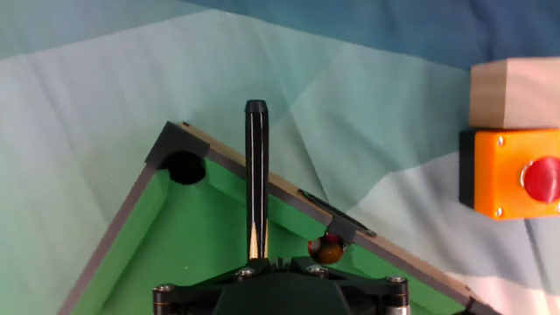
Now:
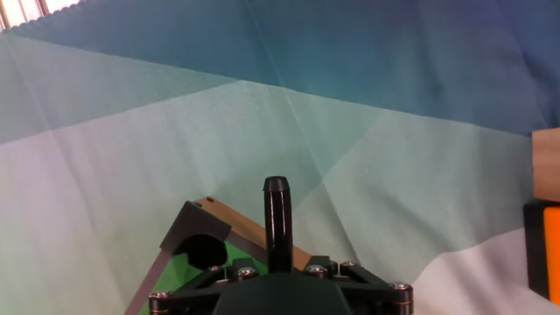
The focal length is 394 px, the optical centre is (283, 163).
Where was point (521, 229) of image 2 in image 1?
[456, 152]
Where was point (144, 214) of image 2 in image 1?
[122, 138]
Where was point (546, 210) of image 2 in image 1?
[477, 134]
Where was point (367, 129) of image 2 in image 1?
[330, 62]
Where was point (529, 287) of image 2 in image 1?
[459, 201]
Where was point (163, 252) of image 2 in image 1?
[147, 167]
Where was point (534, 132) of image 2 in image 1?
[472, 66]
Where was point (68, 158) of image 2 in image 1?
[43, 83]
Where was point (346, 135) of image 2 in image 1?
[311, 66]
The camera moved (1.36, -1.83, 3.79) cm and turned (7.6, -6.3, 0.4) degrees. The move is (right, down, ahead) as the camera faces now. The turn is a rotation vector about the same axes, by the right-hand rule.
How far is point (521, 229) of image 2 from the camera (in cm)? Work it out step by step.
In image 1: (456, 152)
Lens distortion: small
Without the rotation = (456, 152) rotated by (-7.6, 6.3, -0.4) degrees = (512, 204)
Parallax in y = 204 − 229 = -25 px
Pixels from centre = 204 − 163 = 41 px
Depth = (focal length × move down − pixels from centre × move ahead) ÷ parallax = (394 × (-1.83) − 41 × 3.79) ÷ (-25) = (-721.02 − 155.39) ÷ (-25) = -876.41 ÷ (-25) = 35.1 cm
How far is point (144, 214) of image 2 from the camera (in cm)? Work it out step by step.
In image 1: (122, 138)
Lens distortion: small
Without the rotation = (122, 138) rotated by (-7.6, 6.3, -0.4) degrees = (171, 191)
Parallax in x = 171 − 144 = 27 px
Pixels from centre = 171 − 283 = -112 px
Depth = (focal length × move right − pixels from centre × move ahead) ÷ parallax = (394 × 1.36 − (-112) × 3.79) ÷ 27 = (535.84 − (-424.48)) ÷ 27 = 960.32 ÷ 27 = 35.6 cm
